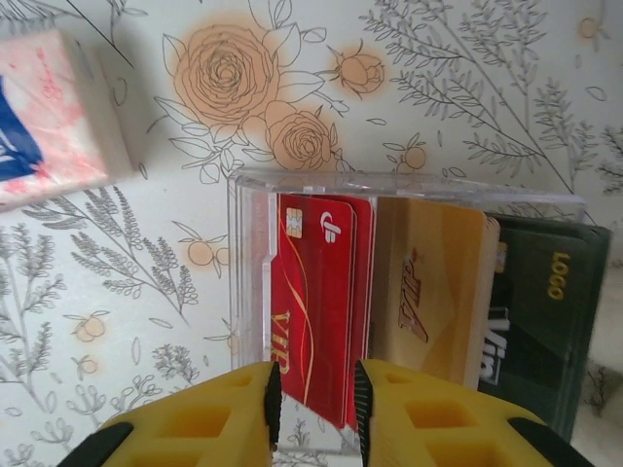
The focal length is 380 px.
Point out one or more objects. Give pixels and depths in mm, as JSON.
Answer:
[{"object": "dark green card", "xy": [545, 311], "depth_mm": 125}, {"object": "gold card", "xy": [428, 293], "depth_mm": 131}, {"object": "red card", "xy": [316, 293], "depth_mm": 141}]

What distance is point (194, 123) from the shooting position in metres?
0.16

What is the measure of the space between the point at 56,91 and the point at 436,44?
0.490ft

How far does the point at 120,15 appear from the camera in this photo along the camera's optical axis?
0.485 feet

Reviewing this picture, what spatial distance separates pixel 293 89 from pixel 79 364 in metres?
0.16

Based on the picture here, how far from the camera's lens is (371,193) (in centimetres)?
12.5

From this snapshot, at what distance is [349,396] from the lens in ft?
0.46

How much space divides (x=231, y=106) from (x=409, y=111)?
78 mm

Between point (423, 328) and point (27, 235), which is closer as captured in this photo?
point (423, 328)

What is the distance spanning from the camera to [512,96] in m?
0.17

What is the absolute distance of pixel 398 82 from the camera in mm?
166

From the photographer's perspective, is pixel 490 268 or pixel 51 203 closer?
pixel 490 268

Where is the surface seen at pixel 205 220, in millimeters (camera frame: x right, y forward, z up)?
(-48, 169, 6)

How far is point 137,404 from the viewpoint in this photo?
185 mm

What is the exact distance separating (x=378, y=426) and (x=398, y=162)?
0.415 feet

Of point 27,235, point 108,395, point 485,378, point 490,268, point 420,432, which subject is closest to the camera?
point 420,432

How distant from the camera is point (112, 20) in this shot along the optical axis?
14.8 centimetres

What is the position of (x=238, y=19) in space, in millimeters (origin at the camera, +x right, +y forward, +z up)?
(-31, 153, 87)
